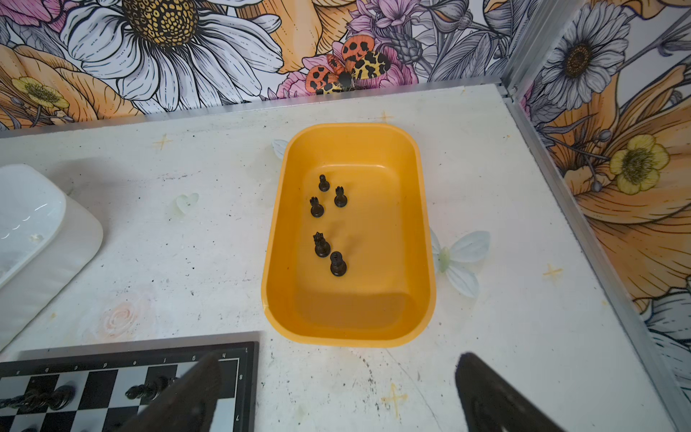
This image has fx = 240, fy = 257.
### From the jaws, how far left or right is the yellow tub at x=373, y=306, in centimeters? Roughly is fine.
right 4cm

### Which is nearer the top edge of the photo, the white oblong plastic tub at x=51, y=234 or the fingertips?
the white oblong plastic tub at x=51, y=234

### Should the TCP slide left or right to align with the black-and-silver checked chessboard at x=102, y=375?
left

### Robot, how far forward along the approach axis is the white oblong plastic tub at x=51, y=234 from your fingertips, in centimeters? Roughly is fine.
19cm

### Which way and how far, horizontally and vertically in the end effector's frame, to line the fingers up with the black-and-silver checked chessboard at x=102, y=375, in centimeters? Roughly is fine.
left 25cm and down 15cm

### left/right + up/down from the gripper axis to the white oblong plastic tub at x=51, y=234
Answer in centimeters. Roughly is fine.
left 33cm and down 4cm

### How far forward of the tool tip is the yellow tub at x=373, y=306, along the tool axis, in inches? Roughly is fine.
6in

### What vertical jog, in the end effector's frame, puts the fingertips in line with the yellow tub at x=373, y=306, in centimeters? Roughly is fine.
down 11cm

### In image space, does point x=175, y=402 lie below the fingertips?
yes

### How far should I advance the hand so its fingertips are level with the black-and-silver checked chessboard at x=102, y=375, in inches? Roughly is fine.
4in

